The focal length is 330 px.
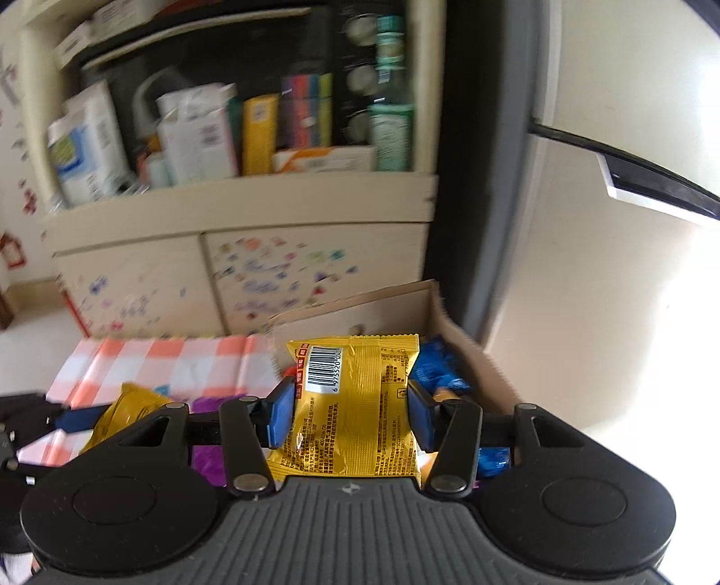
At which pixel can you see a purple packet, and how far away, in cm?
(207, 459), 26.4 cm

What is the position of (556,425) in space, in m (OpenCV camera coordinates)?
(0.054, 0.031, 0.072)

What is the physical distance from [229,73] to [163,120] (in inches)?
4.46

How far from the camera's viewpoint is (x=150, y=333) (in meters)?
0.436

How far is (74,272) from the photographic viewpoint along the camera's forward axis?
36.0 cm

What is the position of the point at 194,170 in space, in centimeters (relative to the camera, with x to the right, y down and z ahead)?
(-17.2, -15.0, 31.8)

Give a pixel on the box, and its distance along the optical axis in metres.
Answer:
(387, 306), 0.370 metres

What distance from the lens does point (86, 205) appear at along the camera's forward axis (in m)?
0.314

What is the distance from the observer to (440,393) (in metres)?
0.295

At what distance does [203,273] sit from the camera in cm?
38.7

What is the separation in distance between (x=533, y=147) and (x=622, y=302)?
0.842ft

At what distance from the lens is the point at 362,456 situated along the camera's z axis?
0.116 m

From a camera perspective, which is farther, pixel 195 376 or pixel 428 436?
pixel 195 376

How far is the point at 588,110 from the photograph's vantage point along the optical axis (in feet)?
0.648

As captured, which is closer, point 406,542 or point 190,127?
point 406,542

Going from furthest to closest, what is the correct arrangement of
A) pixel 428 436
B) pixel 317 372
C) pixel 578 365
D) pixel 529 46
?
1. pixel 578 365
2. pixel 529 46
3. pixel 317 372
4. pixel 428 436

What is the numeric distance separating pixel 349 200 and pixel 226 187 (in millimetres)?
136

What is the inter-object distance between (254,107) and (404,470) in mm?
355

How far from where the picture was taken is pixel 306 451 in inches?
4.63
